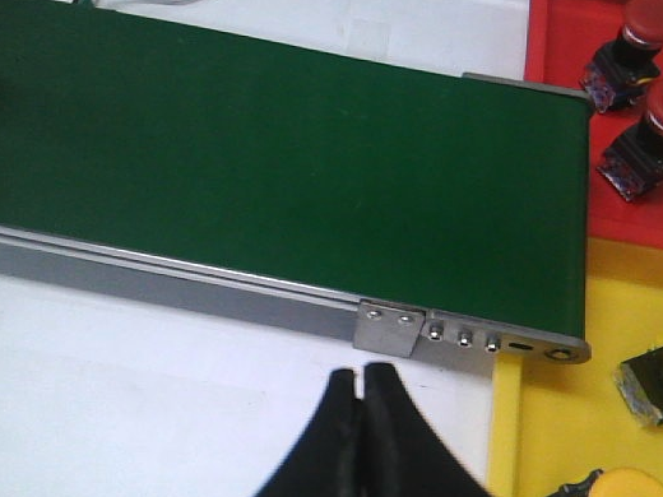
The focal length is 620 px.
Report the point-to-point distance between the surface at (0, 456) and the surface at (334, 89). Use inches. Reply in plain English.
A string stretched from the surface at (0, 456) to the surface at (334, 89) would measure 10.5 in.

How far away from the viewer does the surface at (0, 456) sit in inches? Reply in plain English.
Along the camera's viewing axis, the surface at (0, 456) is 13.3 in out.

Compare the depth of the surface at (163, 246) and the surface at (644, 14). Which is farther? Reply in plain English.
For the surface at (163, 246) versus the surface at (644, 14), the deeper object is the surface at (644, 14).

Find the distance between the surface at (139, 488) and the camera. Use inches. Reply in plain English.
Looking through the camera, the surface at (139, 488) is about 13.0 in away.

